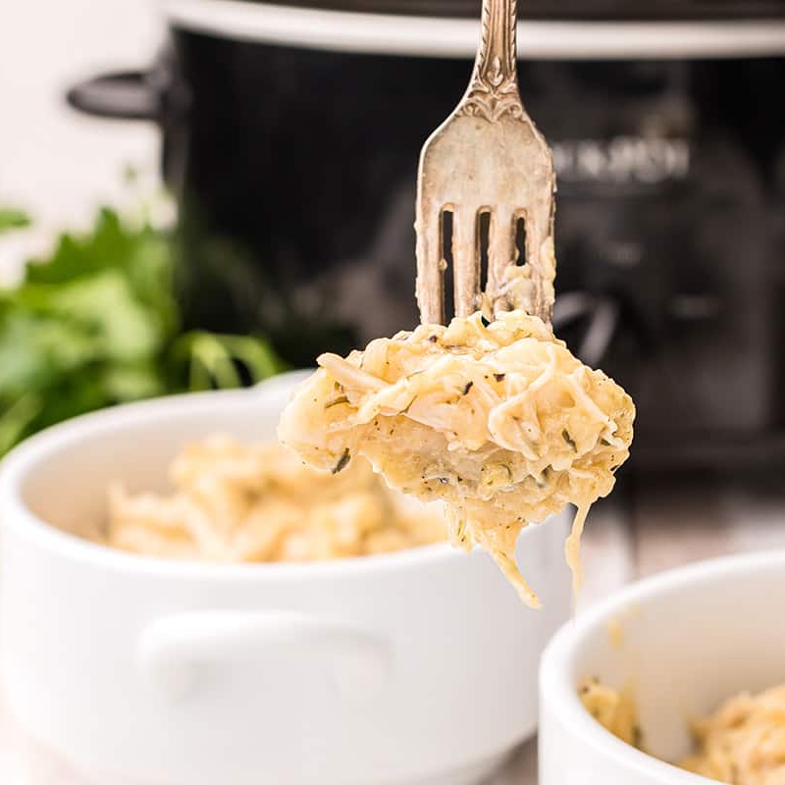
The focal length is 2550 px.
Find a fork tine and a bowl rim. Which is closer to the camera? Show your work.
Fork tine: at (430, 264), depth ~ 44.1 cm
Bowl rim: at (142, 564), depth ~ 52.9 cm
Compare the depths: 44.1 < 52.9
Closer: fork tine
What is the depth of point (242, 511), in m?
0.596
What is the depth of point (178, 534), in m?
0.597
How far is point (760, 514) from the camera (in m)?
0.709
